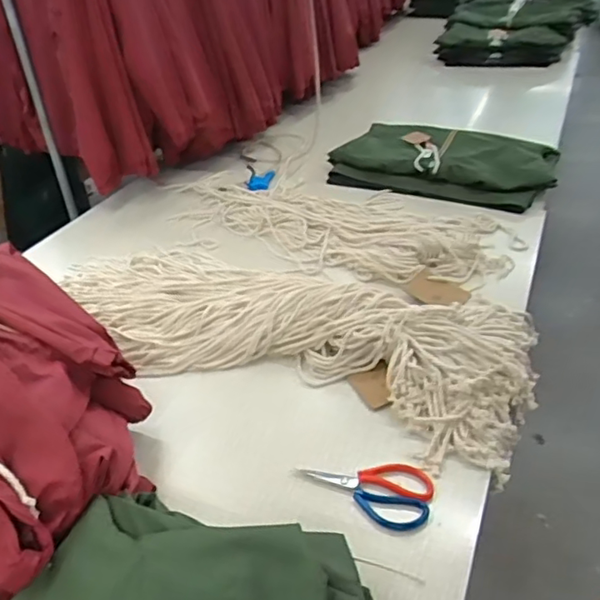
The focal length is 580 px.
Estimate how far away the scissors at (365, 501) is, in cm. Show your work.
Opposite edges: (298, 473), (426, 474)
Actual span across the view: about 18.2 cm
Apparent span = sqrt((426 - 298)^2 + (474 - 473)^2) = 128 px
Depth = focal length * actual span / apparent span = 580 * 18.2 / 128 = 82.5 cm
